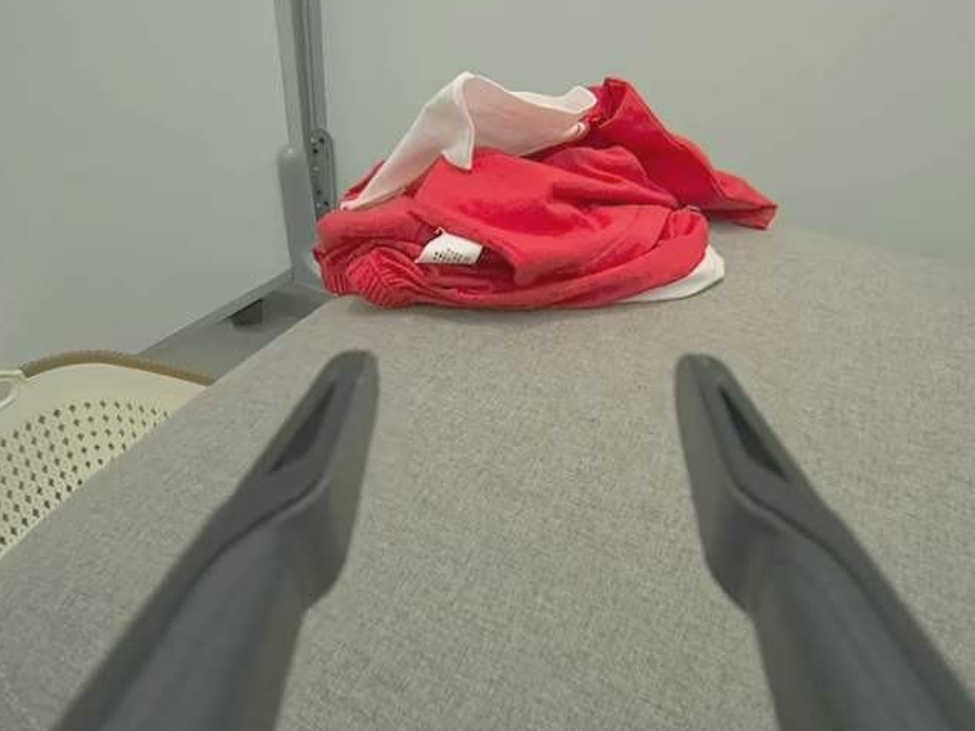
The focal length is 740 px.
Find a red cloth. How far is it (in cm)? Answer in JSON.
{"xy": [583, 217], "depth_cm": 40.9}
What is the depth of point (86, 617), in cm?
25.3
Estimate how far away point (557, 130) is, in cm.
43.5
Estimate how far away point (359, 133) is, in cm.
103.6
